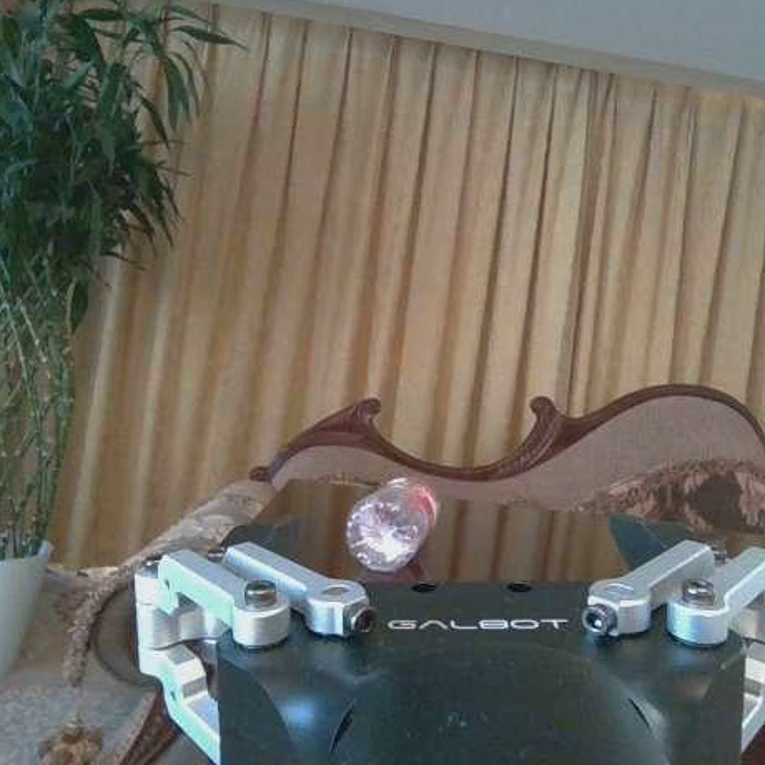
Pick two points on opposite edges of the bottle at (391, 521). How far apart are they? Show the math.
Real size ~ 6.4 cm
Opposite edges: (366, 497), (418, 548)
Size in the image = sqrt((418 - 366)**2 + (548 - 497)**2) = 73 px
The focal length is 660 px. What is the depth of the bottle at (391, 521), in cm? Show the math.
Depth = focal length * real size / size in the image = 660 * 6.4 / 73 = 57.9 cm
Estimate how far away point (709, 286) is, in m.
2.755
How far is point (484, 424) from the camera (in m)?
2.628
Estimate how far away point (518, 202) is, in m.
2.649
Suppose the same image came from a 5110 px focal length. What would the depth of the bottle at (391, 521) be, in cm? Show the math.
Depth = focal length * real size / size in the image = 5110 * 6.4 / 73 = 448.0 cm
